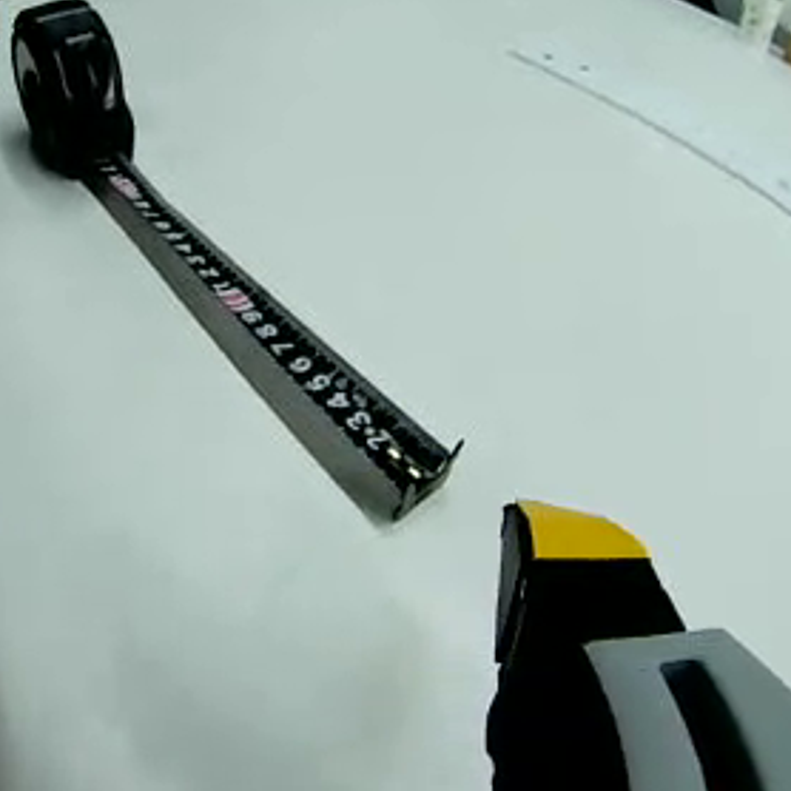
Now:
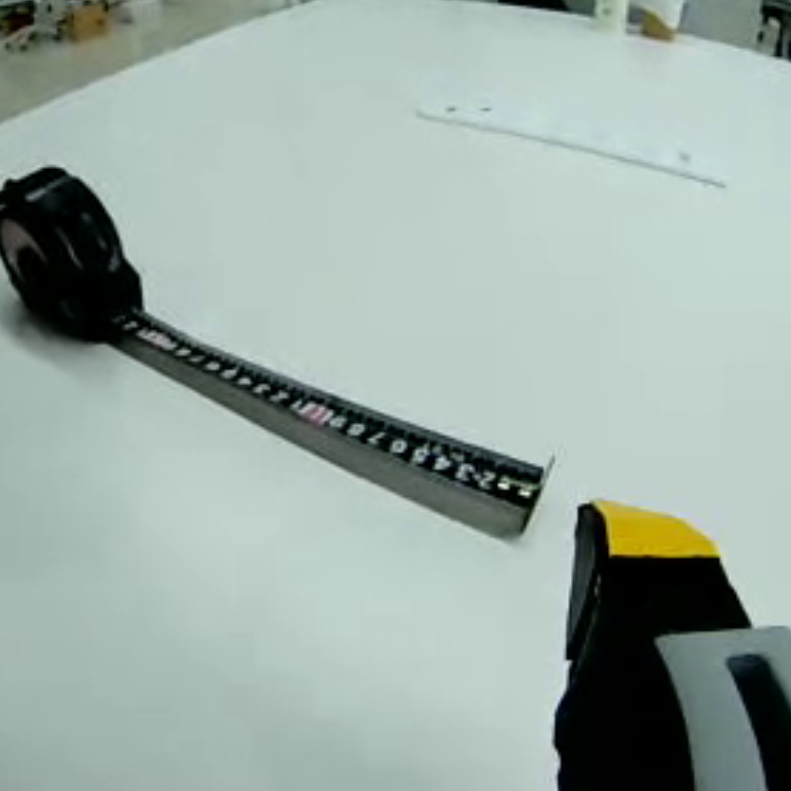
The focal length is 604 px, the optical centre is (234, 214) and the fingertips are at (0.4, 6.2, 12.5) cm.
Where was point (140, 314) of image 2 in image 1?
[125, 161]
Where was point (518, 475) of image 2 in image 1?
[415, 449]
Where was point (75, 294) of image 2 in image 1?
[63, 124]
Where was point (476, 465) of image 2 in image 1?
[375, 417]
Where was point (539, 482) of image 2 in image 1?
[438, 466]
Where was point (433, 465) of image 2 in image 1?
[327, 399]
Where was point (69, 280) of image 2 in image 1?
[59, 108]
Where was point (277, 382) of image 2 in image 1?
[214, 258]
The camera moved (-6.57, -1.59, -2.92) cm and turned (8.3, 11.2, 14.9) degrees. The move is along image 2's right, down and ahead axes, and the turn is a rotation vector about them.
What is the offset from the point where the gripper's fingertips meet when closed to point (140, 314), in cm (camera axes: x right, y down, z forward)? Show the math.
Match in image 1: (125, 161)
Lens distortion: small
Corrected for the turn = (125, 161) rotated by (-8.3, -11.2, -14.9) degrees = (-1, 295)
Disparity in x = -1 - 140 = -141 px
Pixels from centre = -1 - 234 = -235 px
Depth = (focal length * move right - pixels from centre * move ahead) / disparity = (604 * (-6.57) - (-235) * (-2.92)) / (-141) = (-3968.28 - 686.2) / (-141) = -4654.48 / (-141) = 33.0 cm
Right of the camera ≈ -5.2 cm
Down from the camera ≈ 5.6 cm
From the fingertips = (right, down, depth) - fingertips = (-5.2, 5.6, 33.0) - (0.4, 6.2, 12.5) = (-5.6, -0.6, 20.5) cm
Between the fingers? no
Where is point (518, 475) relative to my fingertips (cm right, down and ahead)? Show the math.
Match in image 1: (415, 449)
Lens distortion: too large to triangulate
Estimated depth ≈ 19.6 cm
Right of the camera ≈ 10.8 cm
Down from the camera ≈ 10.0 cm
From the fingertips = (right, down, depth) - fingertips = (10.8, 10.0, 19.6) - (0.4, 6.2, 12.5) = (10.4, 3.8, 7.1) cm
Between the fingers? no
